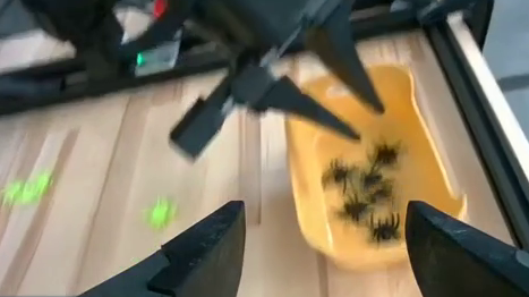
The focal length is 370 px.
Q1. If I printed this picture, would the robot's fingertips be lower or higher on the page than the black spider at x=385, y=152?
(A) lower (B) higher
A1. A

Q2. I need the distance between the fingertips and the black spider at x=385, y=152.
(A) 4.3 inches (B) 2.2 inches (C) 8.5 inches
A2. C

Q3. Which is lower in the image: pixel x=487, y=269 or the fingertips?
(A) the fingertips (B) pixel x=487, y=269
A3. B

